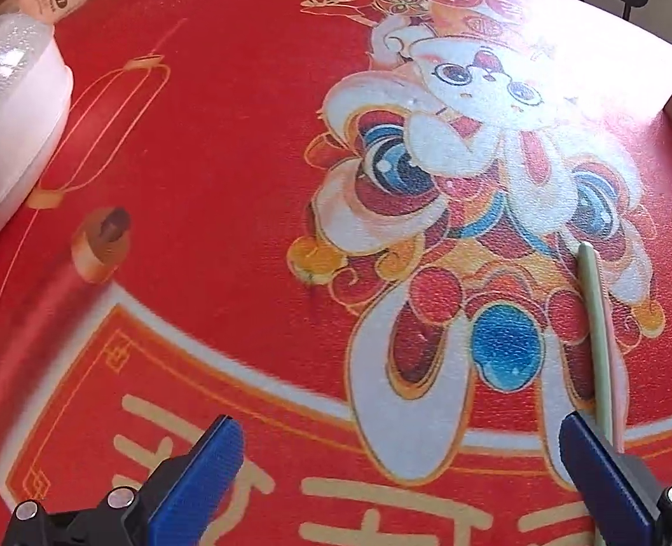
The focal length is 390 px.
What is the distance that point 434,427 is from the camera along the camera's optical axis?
13.9cm

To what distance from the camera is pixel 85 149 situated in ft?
0.723

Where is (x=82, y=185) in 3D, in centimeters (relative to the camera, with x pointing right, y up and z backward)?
(-16.1, 5.7, -20.4)

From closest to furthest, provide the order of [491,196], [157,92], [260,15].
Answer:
[491,196] → [157,92] → [260,15]

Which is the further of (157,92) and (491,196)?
(157,92)

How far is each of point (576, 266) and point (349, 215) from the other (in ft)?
0.385

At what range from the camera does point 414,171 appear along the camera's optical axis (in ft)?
0.653

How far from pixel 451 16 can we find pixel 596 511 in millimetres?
376

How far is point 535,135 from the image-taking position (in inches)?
8.53

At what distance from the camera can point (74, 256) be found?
0.593 feet

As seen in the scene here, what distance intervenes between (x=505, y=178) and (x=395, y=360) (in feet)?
0.395

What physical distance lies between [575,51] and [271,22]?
283 millimetres

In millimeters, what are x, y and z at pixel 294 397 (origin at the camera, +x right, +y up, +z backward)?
(-17, -48, -147)

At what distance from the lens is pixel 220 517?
125 mm

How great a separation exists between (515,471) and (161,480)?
0.418 ft

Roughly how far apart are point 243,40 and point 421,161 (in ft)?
0.626

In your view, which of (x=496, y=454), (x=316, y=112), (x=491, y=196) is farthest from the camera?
(x=316, y=112)

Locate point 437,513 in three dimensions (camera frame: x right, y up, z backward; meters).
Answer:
(0.035, -0.090, -0.123)

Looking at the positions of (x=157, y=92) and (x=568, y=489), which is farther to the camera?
(x=157, y=92)

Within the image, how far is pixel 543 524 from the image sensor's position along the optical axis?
0.382 ft

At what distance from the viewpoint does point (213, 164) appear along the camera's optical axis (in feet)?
0.671

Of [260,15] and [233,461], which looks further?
[260,15]

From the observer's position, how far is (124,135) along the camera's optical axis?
22.3cm
